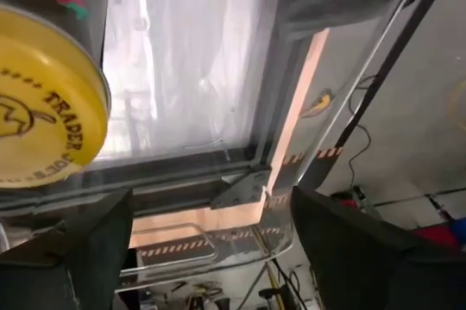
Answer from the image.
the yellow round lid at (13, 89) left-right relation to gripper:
left
